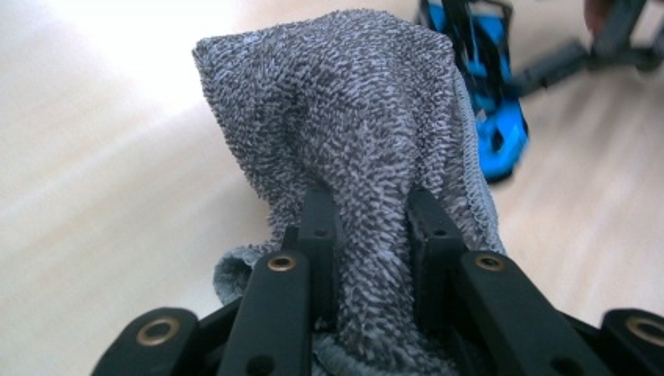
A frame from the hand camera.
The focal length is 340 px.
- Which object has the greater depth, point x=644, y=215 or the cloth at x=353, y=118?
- The more distant is point x=644, y=215.
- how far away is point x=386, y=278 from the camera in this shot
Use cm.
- Close to 6.9 cm.
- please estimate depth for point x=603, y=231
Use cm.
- Looks like 19.0 cm.
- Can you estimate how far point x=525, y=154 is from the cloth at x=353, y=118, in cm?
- roughly 17.7 cm
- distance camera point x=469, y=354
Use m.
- Point x=469, y=354 sits about 0.061 m away.
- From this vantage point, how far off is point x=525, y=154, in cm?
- I'd say 21.4 cm.
